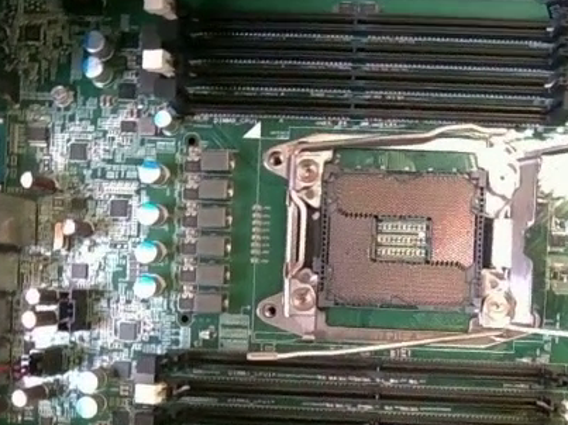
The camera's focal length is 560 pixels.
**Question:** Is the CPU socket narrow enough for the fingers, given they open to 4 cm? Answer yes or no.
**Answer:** no

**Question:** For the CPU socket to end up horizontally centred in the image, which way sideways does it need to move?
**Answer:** left

